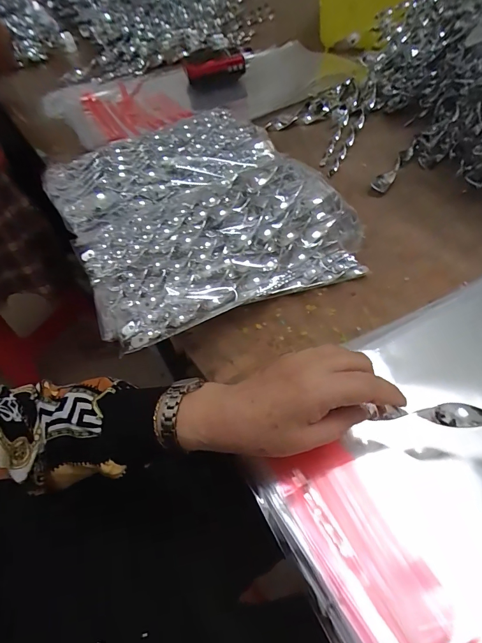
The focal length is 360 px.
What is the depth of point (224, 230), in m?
0.421
